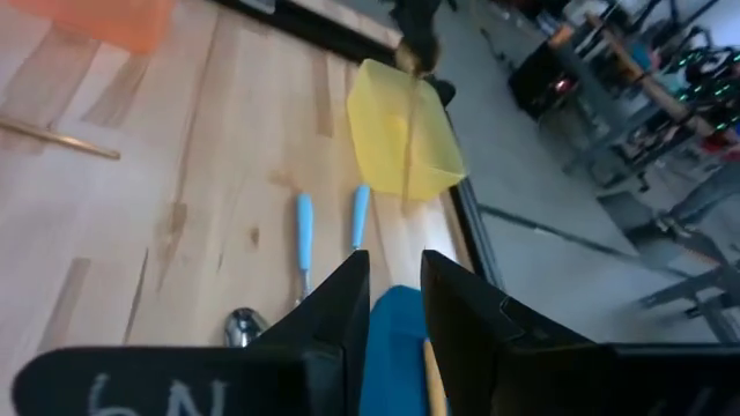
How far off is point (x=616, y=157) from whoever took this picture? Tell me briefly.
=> Estimated at 3.28 m.
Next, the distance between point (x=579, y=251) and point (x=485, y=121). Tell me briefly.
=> I'd say 1.14 m.
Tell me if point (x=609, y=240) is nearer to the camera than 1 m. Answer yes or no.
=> no
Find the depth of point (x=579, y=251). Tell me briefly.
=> 2.46 m from the camera.
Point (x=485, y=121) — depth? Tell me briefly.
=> 2.87 m.
